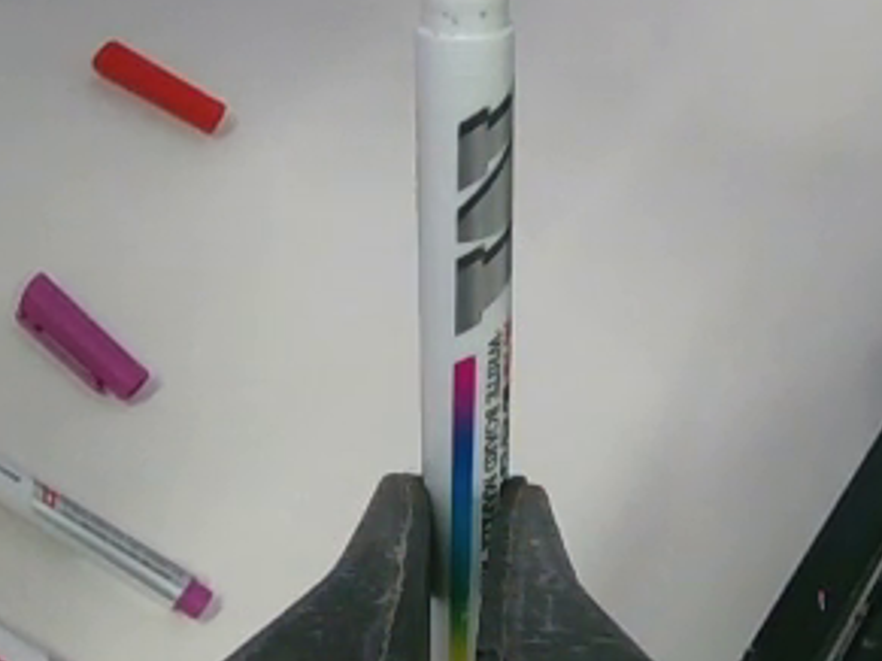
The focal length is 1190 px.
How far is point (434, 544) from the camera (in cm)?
11.9
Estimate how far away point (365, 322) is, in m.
0.384
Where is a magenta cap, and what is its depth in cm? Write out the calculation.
Position in the image: (53, 316)
Opposite edges: (25, 291), (138, 396)
Apparent size = sqrt((138 - 25)**2 + (396 - 291)**2) = 154 px
Actual size ~ 4.2 cm
Distance = focal length * actual size / apparent size = 1190 * 4.2 / 154 = 32.5 cm
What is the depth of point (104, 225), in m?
0.356
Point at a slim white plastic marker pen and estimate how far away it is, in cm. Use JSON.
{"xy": [462, 89], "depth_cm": 11.4}
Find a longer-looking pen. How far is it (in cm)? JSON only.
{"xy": [4, 653], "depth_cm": 29.2}
